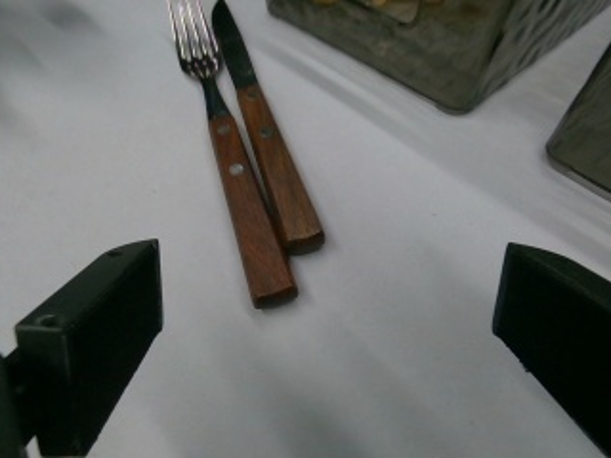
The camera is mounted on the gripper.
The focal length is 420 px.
In this photo, does the spot at pixel (380, 27) lie less than 40 cm from the point the shot was taken from? Yes or no?

yes

Depth to the fork at (251, 229), please.

15.7 cm

Quick one: the spot at pixel (167, 367) nearer the lens than the spot at pixel (589, 214)? Yes or no?

yes

depth of the spot at pixel (230, 401)

13.2 cm

What's the camera's distance to the spot at pixel (596, 176)?

17.1 cm

Tell me the distance between the camera and the spot at pixel (233, 119).

19.4 cm

